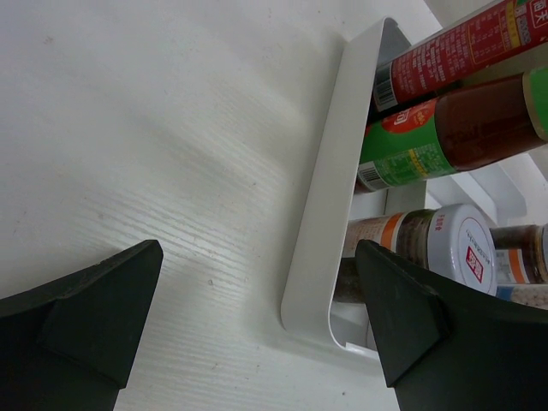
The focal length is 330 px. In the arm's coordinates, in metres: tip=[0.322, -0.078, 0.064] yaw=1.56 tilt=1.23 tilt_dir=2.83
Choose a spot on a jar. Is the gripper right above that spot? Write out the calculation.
Jar: at (522, 244)
Where the gripper would land: (202, 257)
Gap right in the image ~ 0.297 m
Gap up in the image ~ 0.023 m
Image right, in the arm's axes = (cos(yaw), sin(yaw)) = (cos(1.56), sin(1.56)) = (0.011, 1.000)
Image up, in the arm's axes = (-sin(yaw), cos(yaw)) = (-1.000, 0.011)
Move = gap right * image right + gap up * image up = 0.297 * (0.011, 1.000) + 0.023 * (-1.000, 0.011) = (-0.020, 0.297) m
Target = tip + move = (0.322, -0.078) + (-0.020, 0.297) = (0.302, 0.219) m
Distance to move = sqrt((-0.020)**2 + 0.297**2) = 0.298 m
Lined up (within 0.02 m)? 0.298 >= 0.02, so no
